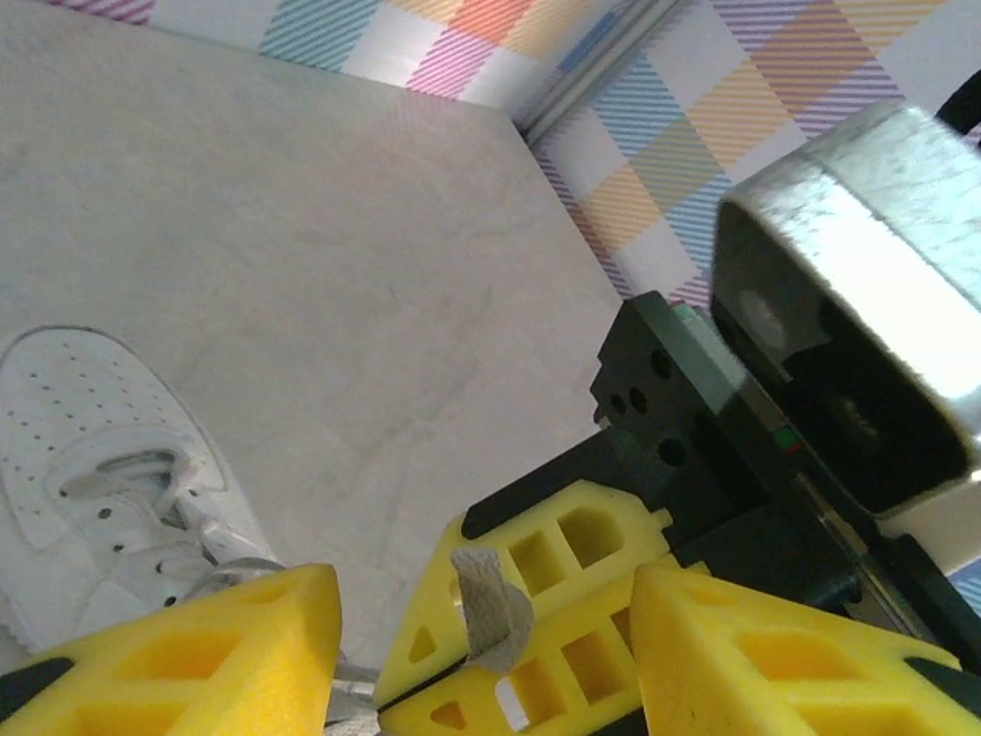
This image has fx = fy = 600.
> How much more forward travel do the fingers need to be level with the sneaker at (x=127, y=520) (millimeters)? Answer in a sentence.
In the gripper's forward direction, the gap from the tips to the sneaker at (x=127, y=520) measures 90mm.
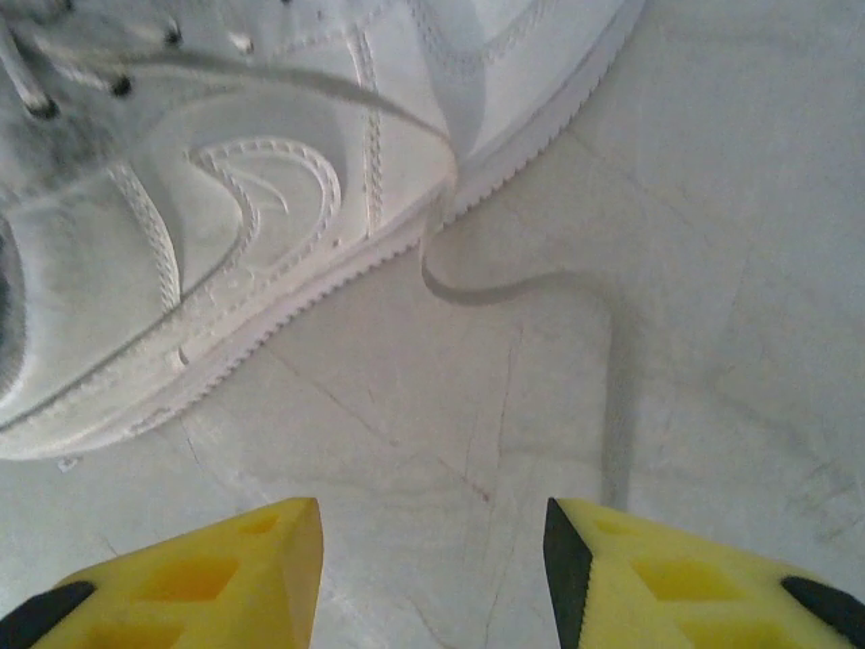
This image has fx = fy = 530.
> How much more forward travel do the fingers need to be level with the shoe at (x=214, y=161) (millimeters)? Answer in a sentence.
In the gripper's forward direction, the gap from the tips to the shoe at (x=214, y=161) measures 44mm.
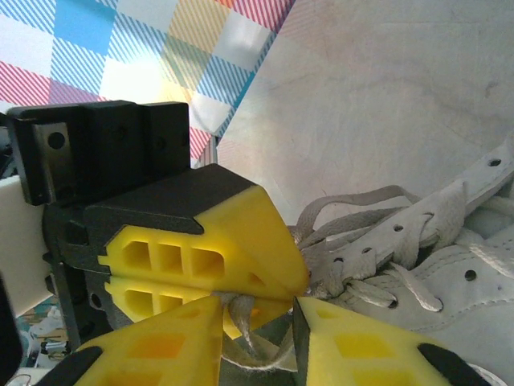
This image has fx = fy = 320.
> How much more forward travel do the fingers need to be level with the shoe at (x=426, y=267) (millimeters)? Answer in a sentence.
In the gripper's forward direction, the gap from the tips to the shoe at (x=426, y=267) measures 16mm.
